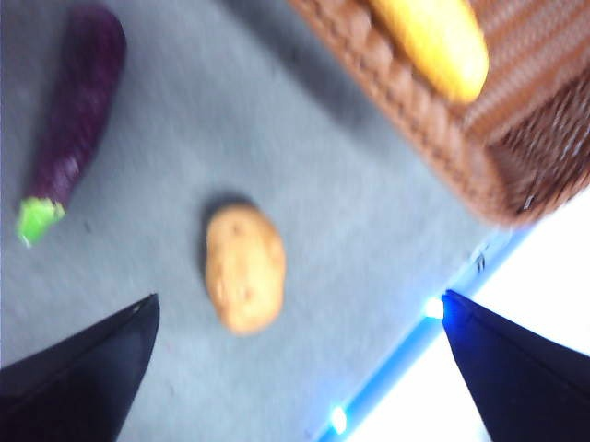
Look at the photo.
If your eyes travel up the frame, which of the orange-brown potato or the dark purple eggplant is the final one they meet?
the dark purple eggplant
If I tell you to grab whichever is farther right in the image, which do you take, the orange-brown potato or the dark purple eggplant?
the orange-brown potato
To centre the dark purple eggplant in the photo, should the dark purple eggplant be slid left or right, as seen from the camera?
right
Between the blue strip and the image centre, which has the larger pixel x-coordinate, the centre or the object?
the object
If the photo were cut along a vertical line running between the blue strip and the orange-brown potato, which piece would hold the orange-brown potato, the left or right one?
left
